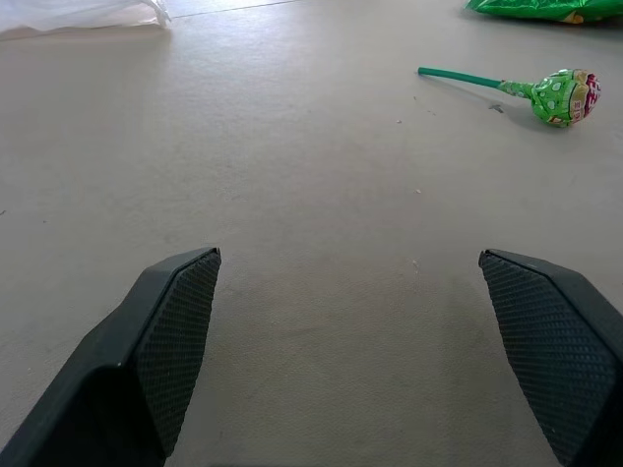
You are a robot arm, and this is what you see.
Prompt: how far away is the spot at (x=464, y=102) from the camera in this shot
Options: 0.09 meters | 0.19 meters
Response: 0.19 meters

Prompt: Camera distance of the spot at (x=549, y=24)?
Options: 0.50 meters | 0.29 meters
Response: 0.29 meters

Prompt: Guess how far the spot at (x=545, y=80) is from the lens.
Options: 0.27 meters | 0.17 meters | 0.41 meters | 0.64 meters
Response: 0.17 meters

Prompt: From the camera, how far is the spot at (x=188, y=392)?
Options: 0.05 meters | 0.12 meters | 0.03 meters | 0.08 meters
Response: 0.08 meters

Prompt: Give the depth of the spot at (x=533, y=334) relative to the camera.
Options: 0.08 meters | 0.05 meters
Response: 0.08 meters

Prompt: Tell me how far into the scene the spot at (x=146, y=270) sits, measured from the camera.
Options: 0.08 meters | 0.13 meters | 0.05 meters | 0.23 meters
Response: 0.08 meters

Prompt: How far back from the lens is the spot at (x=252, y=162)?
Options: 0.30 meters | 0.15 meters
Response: 0.15 meters

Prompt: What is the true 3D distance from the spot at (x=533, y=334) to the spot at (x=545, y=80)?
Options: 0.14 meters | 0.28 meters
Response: 0.14 meters

